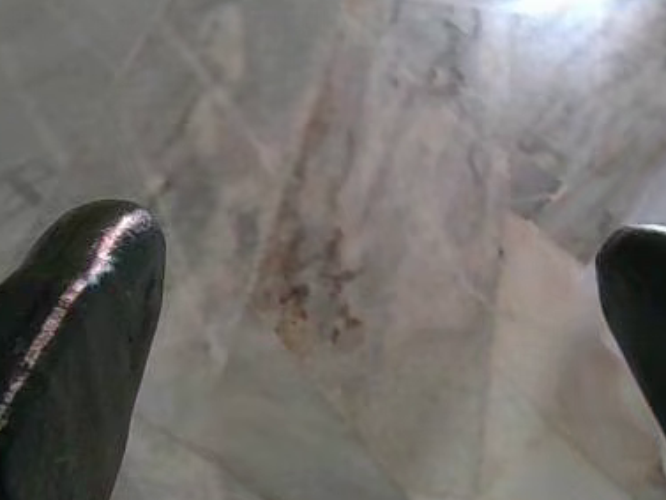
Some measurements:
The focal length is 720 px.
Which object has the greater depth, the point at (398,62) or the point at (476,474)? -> the point at (398,62)
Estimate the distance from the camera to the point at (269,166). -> about 1.036 metres
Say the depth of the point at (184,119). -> about 1.081 metres
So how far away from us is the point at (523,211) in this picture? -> about 1.009 metres
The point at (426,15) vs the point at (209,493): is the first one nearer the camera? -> no
